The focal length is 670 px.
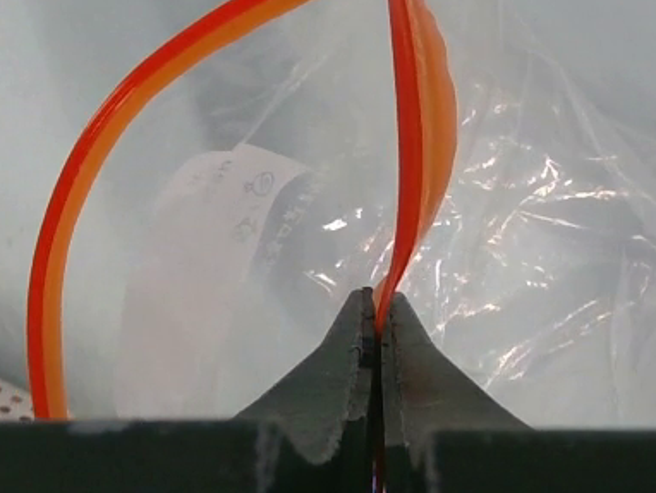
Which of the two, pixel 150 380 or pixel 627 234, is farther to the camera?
pixel 150 380

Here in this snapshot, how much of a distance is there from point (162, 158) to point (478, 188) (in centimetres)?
14.9

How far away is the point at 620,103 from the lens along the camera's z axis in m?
0.286

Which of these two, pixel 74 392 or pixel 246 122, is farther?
pixel 74 392

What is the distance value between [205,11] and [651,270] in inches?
9.47

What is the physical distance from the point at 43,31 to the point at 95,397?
19.1cm

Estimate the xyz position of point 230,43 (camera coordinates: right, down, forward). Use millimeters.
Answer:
(-42, -88, 289)

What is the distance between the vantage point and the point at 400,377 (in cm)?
9.6

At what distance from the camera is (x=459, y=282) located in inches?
12.90

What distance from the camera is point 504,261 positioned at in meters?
0.322

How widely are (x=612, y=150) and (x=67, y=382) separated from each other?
0.986ft

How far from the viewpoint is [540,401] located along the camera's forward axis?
0.351m

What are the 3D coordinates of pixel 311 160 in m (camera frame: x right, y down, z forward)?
(-0.008, -0.040, 0.312)

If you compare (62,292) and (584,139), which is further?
(62,292)

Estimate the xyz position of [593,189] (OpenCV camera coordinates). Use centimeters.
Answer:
(12.4, -2.7, 30.4)

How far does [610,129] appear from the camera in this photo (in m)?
0.291

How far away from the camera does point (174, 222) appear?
0.333m

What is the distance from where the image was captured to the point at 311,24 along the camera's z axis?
0.934ft

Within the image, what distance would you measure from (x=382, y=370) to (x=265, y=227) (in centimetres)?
23.3

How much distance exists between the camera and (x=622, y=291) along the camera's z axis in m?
0.322

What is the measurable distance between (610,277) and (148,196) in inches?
9.02
